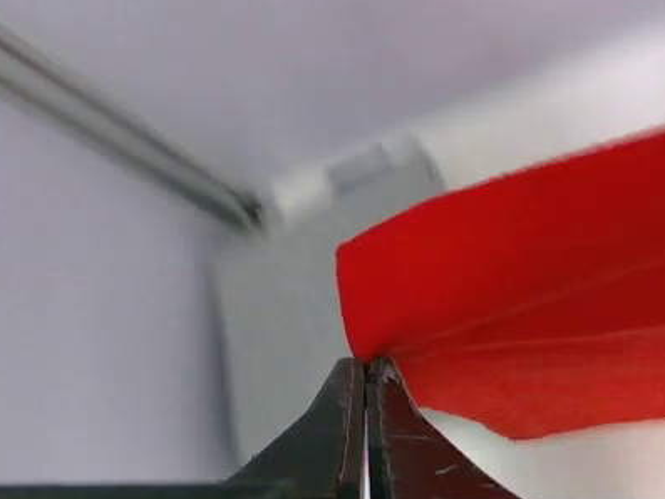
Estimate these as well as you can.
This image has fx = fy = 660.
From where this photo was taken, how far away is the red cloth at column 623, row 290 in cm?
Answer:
14.9 centimetres
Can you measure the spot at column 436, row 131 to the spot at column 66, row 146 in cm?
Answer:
31.3 centimetres
